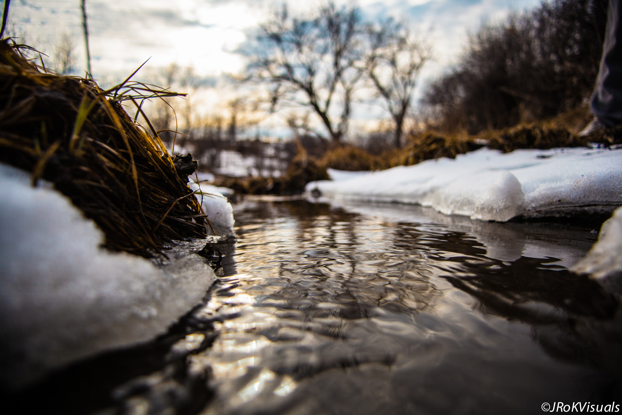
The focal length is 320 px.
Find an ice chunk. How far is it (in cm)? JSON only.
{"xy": [480, 196], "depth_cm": 94.5}
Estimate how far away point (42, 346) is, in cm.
33.3
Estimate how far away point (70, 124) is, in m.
0.433
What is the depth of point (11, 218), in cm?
34.4
